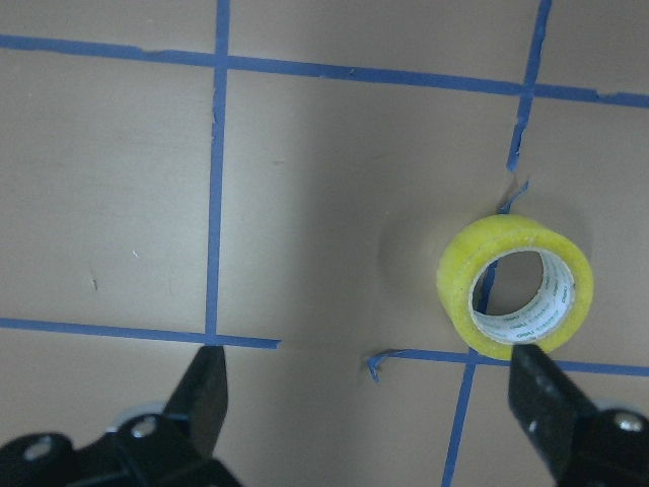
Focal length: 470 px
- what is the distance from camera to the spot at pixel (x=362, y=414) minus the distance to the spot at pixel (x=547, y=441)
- 33.2cm
